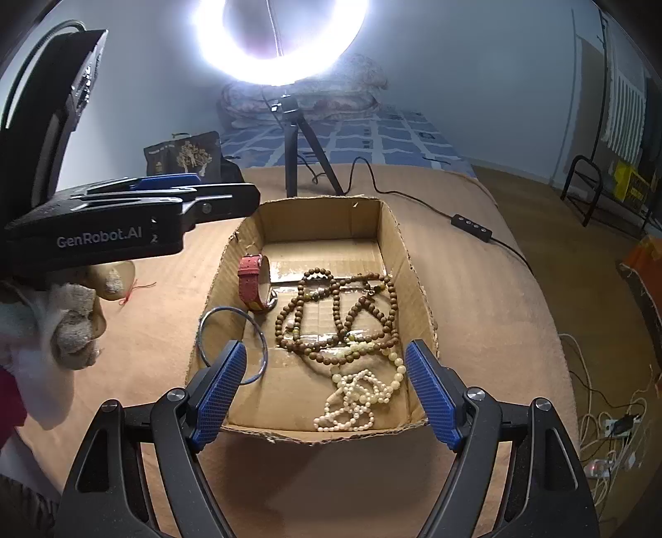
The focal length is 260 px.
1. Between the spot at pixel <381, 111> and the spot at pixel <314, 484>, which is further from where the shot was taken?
Probably the spot at pixel <381, 111>.
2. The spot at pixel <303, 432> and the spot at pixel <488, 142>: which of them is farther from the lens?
That's the spot at pixel <488, 142>.
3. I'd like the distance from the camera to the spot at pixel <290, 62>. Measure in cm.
I'd estimate 26 centimeters.
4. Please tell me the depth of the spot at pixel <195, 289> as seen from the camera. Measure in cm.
Depth: 30 centimeters.
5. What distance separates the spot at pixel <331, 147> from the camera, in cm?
69 centimeters or so.
